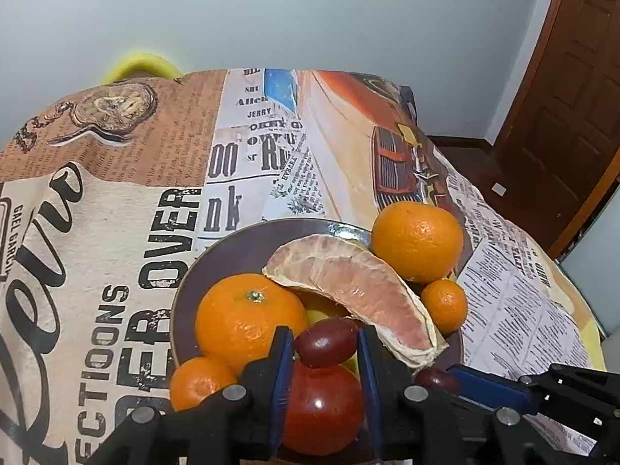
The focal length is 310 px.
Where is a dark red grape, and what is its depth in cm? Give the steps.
Location: (326, 342)
Edge pixels: (318, 320), (338, 364)
Span in pixels = sqrt((338 - 318)^2 + (364 - 320)^2) = 48 px
True span: about 1.9 cm
Distance = focal length * true span / span in pixels = 310 * 1.9 / 48 = 12.3 cm
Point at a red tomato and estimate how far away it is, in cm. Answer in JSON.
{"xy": [322, 408], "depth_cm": 11.8}
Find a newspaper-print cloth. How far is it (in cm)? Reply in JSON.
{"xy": [78, 234], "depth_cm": 20.0}
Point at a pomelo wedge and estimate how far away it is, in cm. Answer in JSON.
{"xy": [353, 290], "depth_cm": 15.7}
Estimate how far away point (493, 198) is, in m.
1.526
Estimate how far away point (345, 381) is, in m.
0.129
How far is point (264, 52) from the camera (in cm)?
96.8
